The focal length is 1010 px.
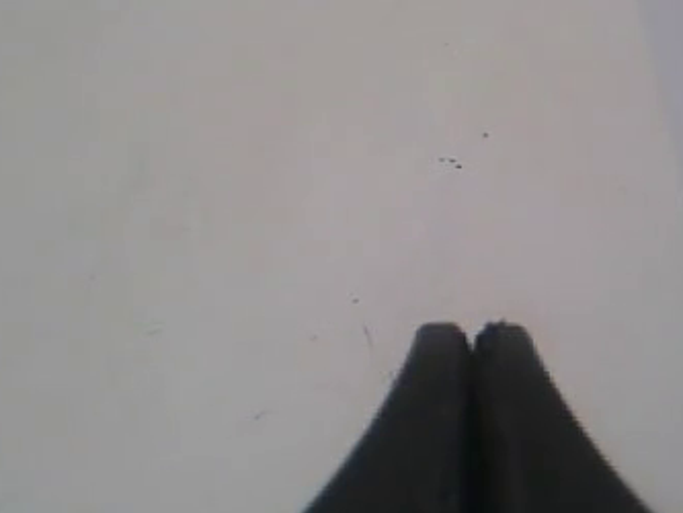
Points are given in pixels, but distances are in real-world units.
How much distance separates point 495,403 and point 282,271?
0.672ft

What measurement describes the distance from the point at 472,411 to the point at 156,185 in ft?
0.820

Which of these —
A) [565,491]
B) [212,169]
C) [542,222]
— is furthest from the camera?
[212,169]

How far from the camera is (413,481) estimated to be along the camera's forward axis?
8.5 cm

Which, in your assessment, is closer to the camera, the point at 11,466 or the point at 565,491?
the point at 565,491

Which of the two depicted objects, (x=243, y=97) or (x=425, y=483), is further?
(x=243, y=97)

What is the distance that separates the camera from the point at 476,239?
293mm

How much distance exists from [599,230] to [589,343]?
39mm

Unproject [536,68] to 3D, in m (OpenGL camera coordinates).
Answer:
(0.066, 0.064, -0.336)

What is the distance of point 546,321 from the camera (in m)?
0.270

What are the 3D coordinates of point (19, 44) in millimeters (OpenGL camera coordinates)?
(-122, 81, -396)

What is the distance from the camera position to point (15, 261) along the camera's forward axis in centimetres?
32.2

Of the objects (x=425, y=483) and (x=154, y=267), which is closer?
(x=425, y=483)

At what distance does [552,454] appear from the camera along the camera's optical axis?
0.088 meters

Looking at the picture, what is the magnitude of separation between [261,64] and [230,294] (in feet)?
0.339

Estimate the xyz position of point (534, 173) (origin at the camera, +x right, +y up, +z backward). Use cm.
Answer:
(5.9, 2.5, -30.5)

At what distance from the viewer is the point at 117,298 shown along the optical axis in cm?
30.5

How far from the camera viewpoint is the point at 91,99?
1.204 ft

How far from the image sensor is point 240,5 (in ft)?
1.275

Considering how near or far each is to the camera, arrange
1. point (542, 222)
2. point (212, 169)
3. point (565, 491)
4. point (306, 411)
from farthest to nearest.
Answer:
point (212, 169) > point (542, 222) > point (306, 411) > point (565, 491)

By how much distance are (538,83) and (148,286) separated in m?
0.140

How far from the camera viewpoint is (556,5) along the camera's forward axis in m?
0.356
